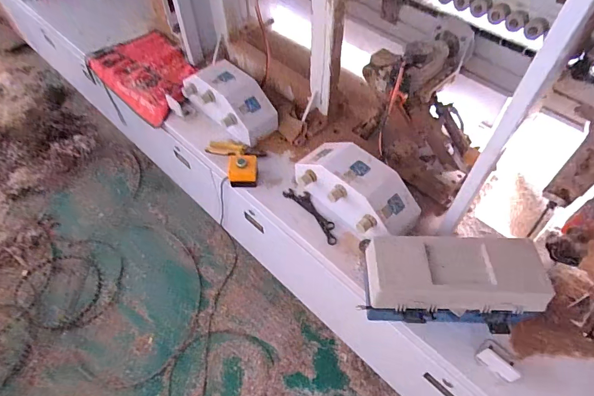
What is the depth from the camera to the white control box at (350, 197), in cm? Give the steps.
Edge pixels: (312, 150), (405, 234)
Physical span across the view: about 33.2 cm
Span in the image = sqrt((405 - 312)^2 + (234 - 150)^2) = 125 px
Focal length: about 380 px
Distance = focal length * physical span / span in the image = 380 * 33.2 / 125 = 100.9 cm
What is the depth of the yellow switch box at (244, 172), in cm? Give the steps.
Edge pixels: (242, 154), (242, 187)
Physical span across the view: about 9.5 cm
Span in the image = 187 - 154 = 33 px
Distance = focal length * physical span / span in the image = 380 * 9.5 / 33 = 109.4 cm
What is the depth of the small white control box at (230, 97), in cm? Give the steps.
Edge pixels: (197, 71), (272, 132)
Physical span across the view: about 31.1 cm
Span in the image = sqrt((272 - 197)^2 + (132 - 71)^2) = 97 px
Distance = focal length * physical span / span in the image = 380 * 31.1 / 97 = 121.8 cm
